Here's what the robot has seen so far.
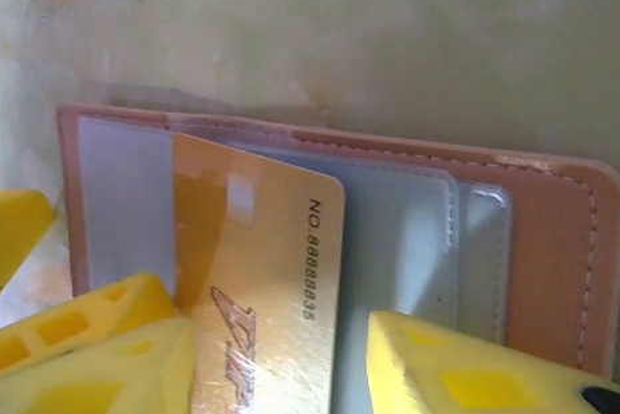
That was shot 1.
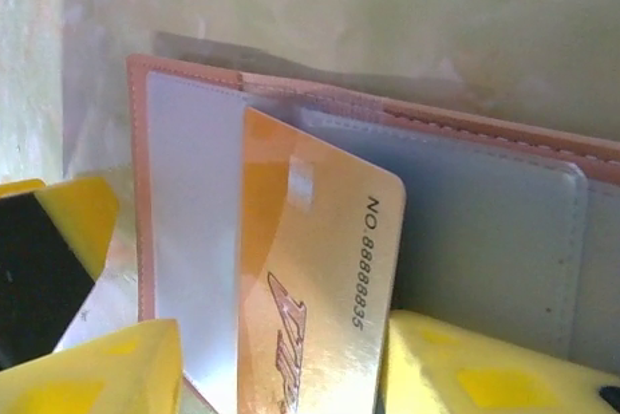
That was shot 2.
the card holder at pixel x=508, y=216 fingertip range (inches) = 1.7
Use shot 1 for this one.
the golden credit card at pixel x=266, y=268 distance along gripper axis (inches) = 1.0
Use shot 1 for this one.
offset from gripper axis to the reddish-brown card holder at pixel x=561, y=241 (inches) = right: 1.7, up: 0.9
